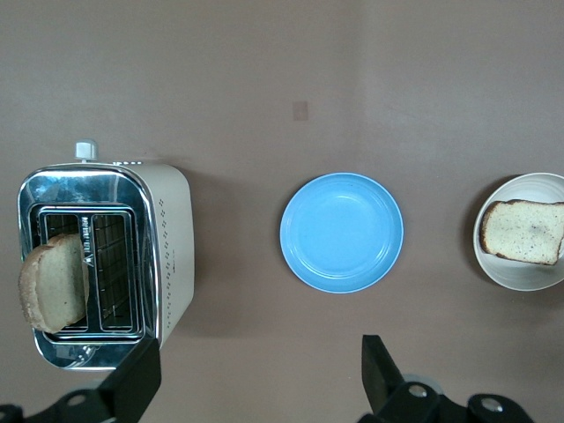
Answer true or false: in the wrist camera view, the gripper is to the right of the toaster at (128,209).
True
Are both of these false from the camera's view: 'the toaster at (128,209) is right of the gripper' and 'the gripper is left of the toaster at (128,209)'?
Yes
